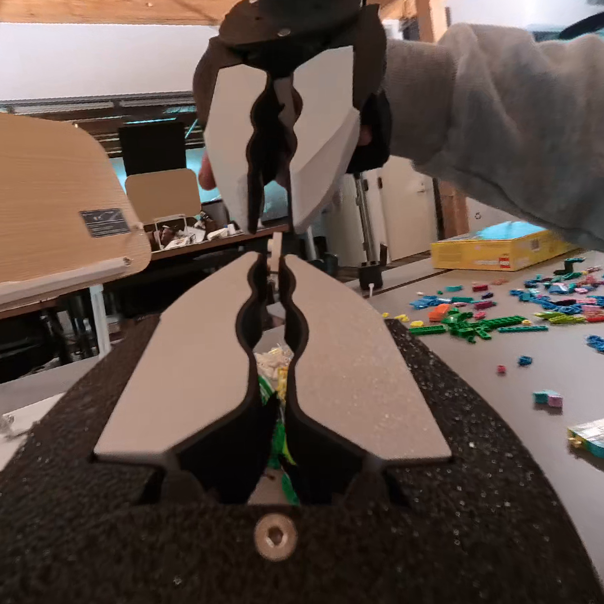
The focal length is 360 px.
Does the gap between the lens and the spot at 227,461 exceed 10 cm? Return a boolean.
False
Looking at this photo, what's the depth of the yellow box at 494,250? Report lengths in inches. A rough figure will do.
The depth is 29 in.
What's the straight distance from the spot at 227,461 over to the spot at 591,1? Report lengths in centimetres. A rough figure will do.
It's about 660 cm.
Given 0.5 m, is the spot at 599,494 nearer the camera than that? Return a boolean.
True
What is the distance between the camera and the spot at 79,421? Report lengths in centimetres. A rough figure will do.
It's roughly 7 cm from the lens.
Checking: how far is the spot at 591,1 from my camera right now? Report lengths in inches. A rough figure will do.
The depth is 174 in.
